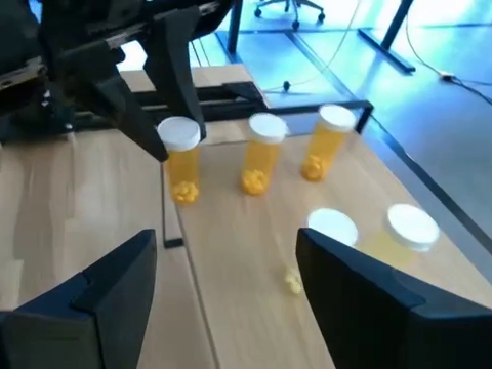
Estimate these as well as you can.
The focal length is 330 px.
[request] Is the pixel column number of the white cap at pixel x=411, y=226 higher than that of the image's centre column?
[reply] Yes.
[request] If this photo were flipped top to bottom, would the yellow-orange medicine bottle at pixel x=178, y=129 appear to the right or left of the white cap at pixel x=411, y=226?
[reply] Left.
